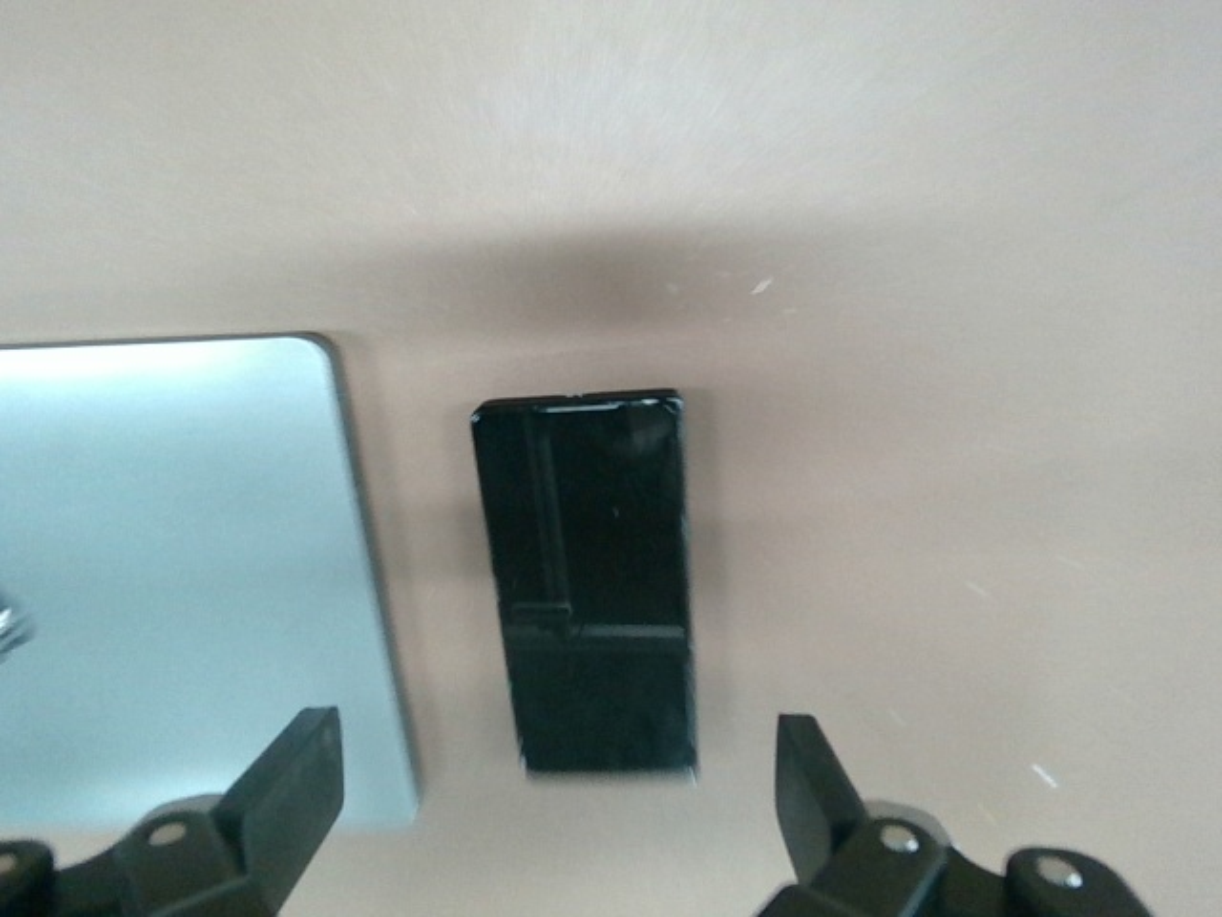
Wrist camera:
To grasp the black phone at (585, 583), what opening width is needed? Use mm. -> around 68 mm
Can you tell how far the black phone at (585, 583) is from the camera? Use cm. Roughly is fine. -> around 26 cm
